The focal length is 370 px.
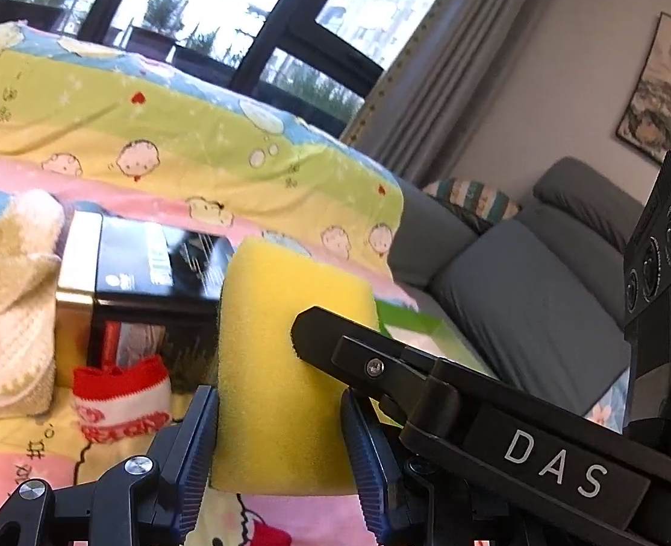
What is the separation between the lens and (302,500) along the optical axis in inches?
9.81

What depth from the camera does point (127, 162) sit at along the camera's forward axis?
0.537 m

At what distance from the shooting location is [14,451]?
145 millimetres

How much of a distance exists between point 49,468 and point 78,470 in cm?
2.0

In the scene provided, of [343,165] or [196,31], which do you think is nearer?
[343,165]

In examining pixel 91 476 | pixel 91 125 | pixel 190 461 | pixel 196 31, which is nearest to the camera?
pixel 190 461

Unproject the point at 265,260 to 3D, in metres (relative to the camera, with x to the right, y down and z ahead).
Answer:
(-0.025, -0.005, 0.130)

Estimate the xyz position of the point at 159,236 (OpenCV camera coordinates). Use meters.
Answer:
(-0.142, -0.032, 0.279)

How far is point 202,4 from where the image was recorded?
1014 millimetres

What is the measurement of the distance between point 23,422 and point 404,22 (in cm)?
166.9

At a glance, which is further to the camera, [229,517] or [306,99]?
[306,99]

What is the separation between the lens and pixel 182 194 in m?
0.587

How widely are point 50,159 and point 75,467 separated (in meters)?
0.527

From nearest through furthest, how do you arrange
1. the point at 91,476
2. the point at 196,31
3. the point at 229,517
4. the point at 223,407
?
the point at 223,407 → the point at 91,476 → the point at 229,517 → the point at 196,31

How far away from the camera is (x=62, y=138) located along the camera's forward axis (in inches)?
18.08

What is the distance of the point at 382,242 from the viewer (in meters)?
0.878

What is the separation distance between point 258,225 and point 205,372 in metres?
0.435

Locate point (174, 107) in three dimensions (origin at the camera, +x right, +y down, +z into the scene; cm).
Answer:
(-27.1, -29.6, 56.2)

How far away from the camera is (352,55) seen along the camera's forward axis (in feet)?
4.239

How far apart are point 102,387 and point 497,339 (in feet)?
2.809

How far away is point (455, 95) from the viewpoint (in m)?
1.271

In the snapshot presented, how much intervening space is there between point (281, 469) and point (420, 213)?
91.9 cm
